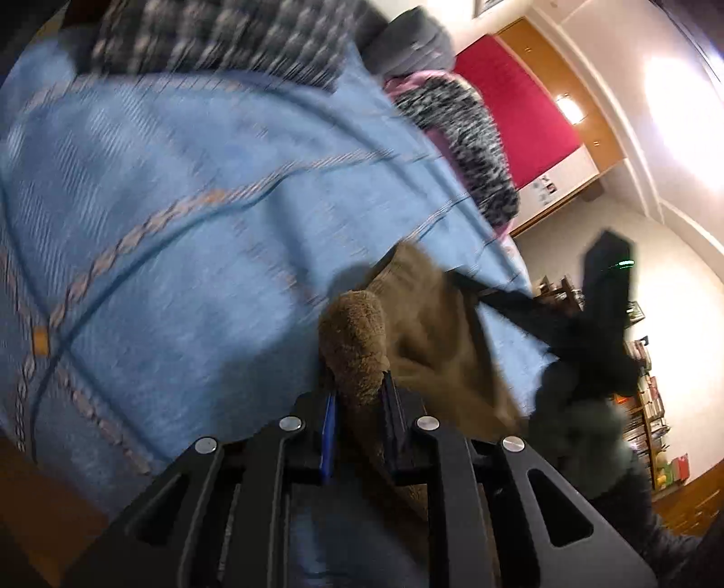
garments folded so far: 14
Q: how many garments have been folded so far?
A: 14 garments
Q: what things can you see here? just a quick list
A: brown cloth, blue bedspread, pillows, gripper, shelf
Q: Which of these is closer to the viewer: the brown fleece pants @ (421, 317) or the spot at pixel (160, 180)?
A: The spot at pixel (160, 180)
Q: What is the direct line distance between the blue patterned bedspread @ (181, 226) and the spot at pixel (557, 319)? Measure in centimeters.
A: Approx. 22.1 centimetres
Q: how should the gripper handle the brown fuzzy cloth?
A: pinch a fold of it firmly and lift slowly so it doesn't slip or drag the bedding along.
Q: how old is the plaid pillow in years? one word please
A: unknown
